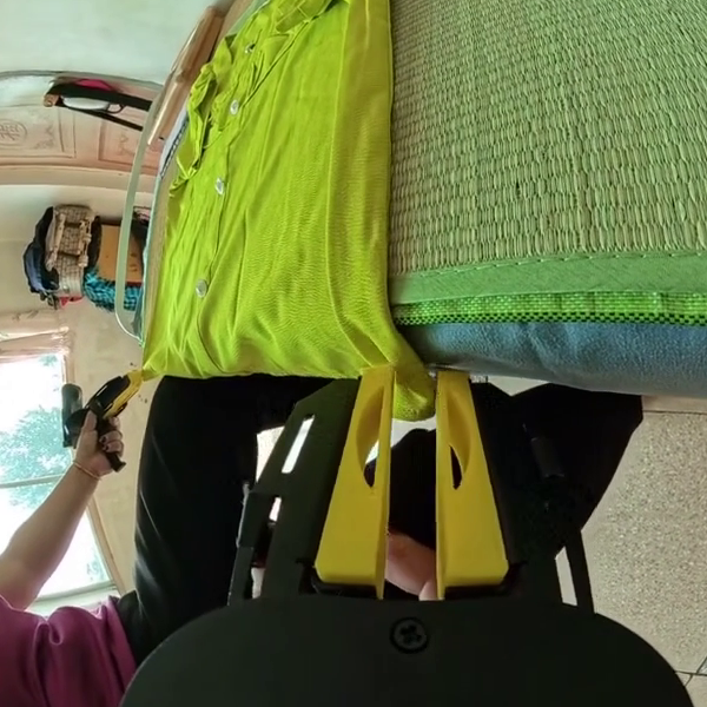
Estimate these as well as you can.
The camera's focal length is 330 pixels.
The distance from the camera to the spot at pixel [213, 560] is 0.36 metres.
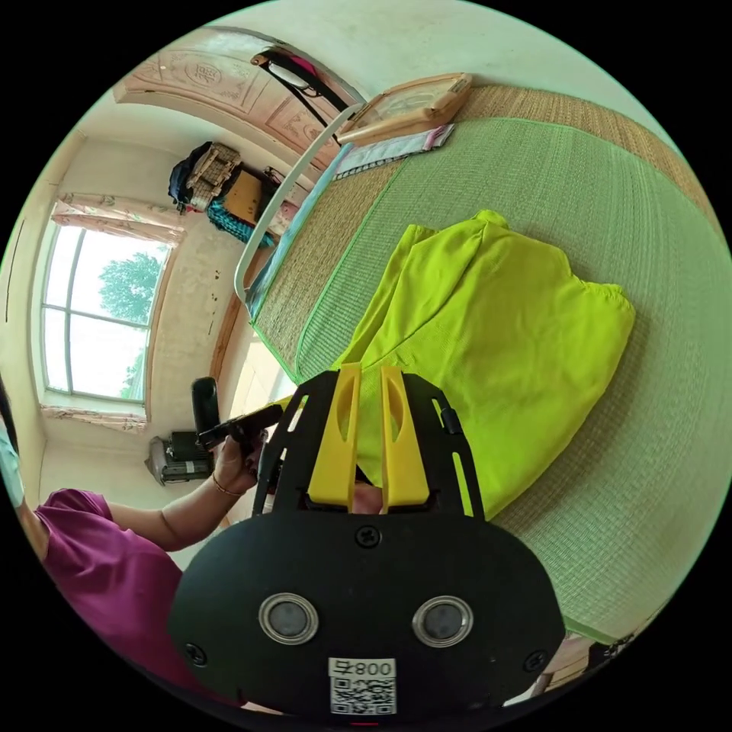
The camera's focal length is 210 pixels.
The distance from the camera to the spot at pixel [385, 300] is 0.28 metres.
